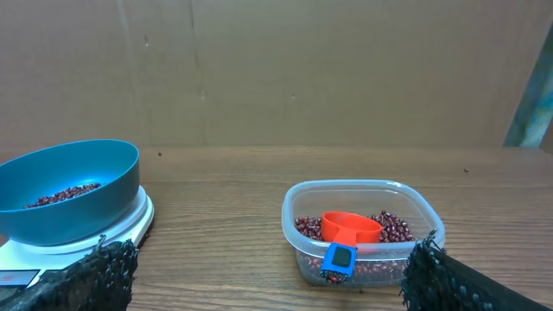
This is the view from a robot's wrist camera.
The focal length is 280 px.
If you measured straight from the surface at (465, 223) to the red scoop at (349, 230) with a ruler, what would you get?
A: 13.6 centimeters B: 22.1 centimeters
B
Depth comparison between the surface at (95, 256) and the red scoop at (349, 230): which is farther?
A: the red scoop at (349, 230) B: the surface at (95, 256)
A
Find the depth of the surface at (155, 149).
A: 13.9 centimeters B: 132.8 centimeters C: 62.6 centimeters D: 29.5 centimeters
C
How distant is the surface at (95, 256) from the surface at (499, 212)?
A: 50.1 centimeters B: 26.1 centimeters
A
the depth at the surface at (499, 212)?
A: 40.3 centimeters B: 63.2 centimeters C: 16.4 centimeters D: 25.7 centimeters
A
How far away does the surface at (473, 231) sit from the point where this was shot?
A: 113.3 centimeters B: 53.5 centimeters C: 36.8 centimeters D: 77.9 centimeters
C
